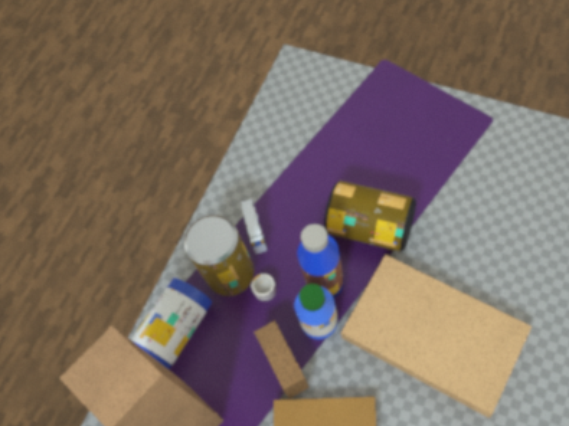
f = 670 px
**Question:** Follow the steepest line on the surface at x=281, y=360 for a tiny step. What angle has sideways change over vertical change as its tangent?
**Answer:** approximately 90°

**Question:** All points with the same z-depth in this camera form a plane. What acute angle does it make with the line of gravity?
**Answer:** approximately 63°

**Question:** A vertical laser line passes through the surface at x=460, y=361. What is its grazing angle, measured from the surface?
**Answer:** approximately 90°

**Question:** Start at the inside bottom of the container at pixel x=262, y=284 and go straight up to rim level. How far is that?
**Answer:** approximately 17mm

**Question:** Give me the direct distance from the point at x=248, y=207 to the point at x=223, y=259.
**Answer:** approximately 134mm

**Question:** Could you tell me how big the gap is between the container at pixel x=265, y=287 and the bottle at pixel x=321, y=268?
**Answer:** approximately 41mm

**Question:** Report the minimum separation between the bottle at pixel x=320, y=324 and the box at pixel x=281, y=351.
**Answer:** approximately 27mm

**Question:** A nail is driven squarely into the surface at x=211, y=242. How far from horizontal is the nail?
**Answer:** approximately 90°

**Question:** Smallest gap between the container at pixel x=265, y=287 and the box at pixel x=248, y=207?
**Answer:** approximately 41mm

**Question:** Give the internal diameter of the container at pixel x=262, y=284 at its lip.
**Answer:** approximately 25mm

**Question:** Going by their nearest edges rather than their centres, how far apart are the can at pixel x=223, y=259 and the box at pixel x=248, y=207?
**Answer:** approximately 11mm

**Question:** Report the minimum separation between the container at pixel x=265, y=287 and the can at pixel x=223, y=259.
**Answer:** approximately 7mm

